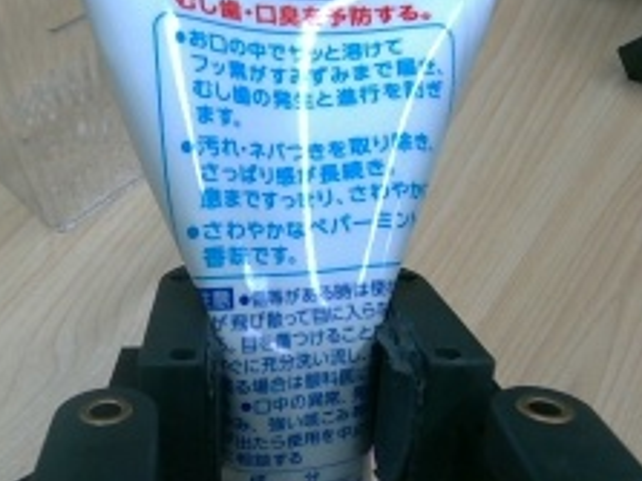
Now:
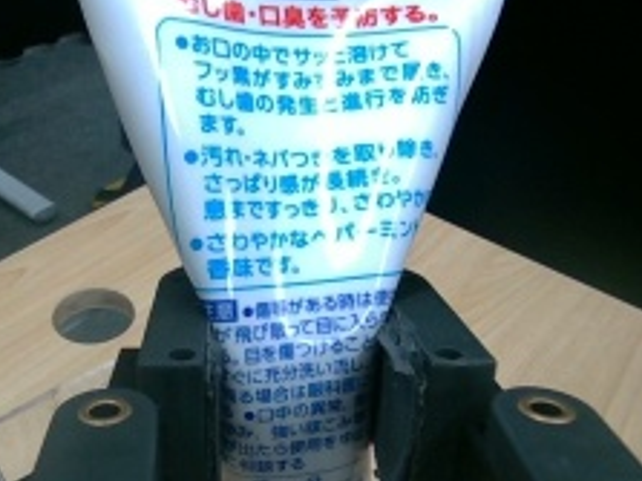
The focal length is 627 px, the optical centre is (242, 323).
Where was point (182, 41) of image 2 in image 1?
moved
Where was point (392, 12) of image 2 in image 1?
moved
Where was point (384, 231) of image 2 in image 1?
moved
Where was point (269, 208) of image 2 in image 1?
moved
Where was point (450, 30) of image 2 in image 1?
moved
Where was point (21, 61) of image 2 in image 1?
out of view
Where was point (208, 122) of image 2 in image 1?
moved
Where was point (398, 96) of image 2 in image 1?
moved
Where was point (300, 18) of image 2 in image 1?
moved
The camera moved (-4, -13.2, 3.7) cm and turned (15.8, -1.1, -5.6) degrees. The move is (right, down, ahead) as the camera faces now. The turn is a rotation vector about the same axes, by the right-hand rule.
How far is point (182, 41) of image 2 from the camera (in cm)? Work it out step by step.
Same point in image 1: it moved, so can't triangulate
Estimated depth ≈ 7.9 cm
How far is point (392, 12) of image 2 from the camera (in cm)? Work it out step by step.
Same point in image 1: it moved, so can't triangulate
Estimated depth ≈ 8.1 cm
